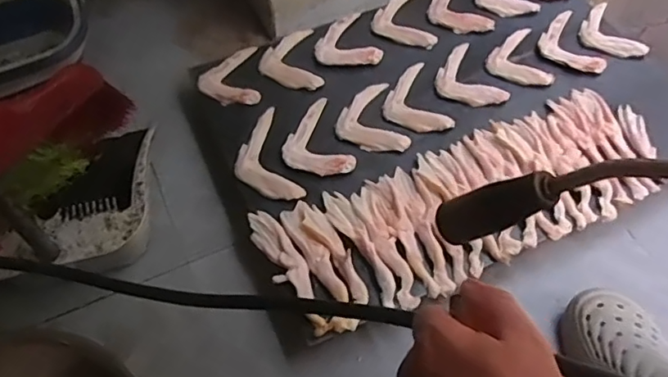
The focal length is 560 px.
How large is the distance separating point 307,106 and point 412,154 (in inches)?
7.01

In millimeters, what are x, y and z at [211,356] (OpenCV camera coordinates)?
(-151, 208, 689)

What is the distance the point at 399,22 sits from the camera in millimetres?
935

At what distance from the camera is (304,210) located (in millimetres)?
742

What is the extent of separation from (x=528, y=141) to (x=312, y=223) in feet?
1.109

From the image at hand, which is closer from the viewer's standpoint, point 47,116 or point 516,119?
point 47,116

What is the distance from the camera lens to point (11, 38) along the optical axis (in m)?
0.943

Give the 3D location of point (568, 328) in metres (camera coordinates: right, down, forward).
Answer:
(0.293, 0.174, 0.694)

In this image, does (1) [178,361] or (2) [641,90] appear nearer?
(1) [178,361]

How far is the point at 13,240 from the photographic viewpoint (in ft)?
2.202

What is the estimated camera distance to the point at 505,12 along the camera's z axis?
0.976 m

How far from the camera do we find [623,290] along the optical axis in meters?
0.791

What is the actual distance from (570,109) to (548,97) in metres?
0.038

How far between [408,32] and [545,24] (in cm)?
23.9

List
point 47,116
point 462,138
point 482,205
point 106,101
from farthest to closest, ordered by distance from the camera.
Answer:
point 462,138 → point 106,101 → point 47,116 → point 482,205

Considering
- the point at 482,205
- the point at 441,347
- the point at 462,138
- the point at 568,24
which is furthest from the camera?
the point at 568,24

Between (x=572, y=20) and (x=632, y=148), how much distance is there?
283 millimetres

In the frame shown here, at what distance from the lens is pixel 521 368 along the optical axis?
10.51 inches

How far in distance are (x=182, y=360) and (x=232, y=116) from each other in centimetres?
35.7

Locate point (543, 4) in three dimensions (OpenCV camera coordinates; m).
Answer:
(0.369, -0.324, 0.981)

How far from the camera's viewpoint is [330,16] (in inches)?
40.55

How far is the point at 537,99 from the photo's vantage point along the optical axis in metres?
0.858

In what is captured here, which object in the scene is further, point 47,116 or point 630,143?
point 630,143
